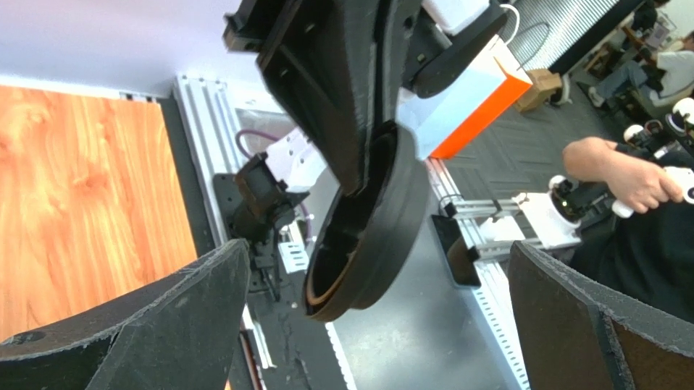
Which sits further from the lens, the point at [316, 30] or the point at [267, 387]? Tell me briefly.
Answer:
The point at [267, 387] is the farther one.
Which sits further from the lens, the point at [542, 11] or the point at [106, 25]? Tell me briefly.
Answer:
The point at [542, 11] is the farther one.
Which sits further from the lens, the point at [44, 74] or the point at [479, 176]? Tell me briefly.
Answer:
The point at [479, 176] is the farther one.
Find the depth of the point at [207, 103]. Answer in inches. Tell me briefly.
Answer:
I'd estimate 32.7 inches.
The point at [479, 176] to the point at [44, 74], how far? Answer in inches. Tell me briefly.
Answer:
approx 101.1 inches
